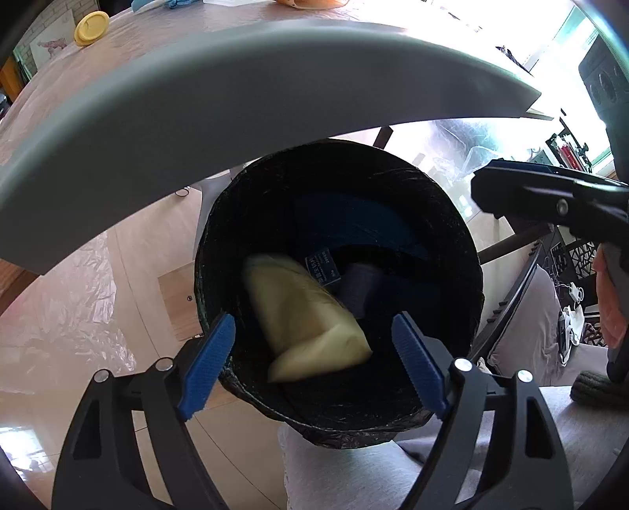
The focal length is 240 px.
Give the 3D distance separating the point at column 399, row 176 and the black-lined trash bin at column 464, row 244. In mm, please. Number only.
86
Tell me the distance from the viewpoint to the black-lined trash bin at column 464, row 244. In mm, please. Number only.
187
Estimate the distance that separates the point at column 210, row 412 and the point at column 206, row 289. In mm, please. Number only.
804
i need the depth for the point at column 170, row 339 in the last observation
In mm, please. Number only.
741
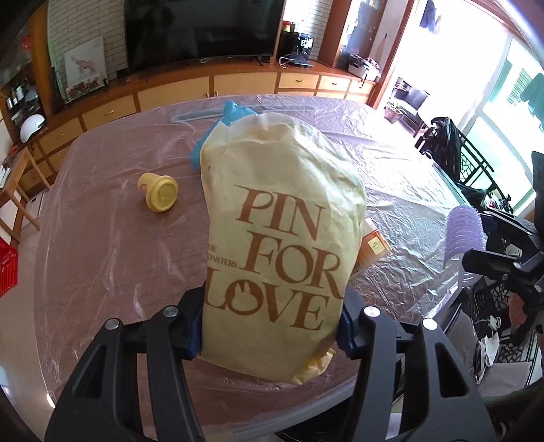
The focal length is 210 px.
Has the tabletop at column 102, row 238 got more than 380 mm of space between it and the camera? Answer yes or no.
no
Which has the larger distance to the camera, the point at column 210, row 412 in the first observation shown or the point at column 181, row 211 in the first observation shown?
point at column 181, row 211 in the first observation shown
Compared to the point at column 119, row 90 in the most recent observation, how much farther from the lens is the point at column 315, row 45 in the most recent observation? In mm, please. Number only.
777
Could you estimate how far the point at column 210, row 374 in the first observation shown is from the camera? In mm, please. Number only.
79
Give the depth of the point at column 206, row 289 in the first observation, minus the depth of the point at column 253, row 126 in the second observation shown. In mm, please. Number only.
59
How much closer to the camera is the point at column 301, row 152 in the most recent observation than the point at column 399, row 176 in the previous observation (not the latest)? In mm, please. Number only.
122
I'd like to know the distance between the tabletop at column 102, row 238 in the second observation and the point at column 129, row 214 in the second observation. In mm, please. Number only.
40
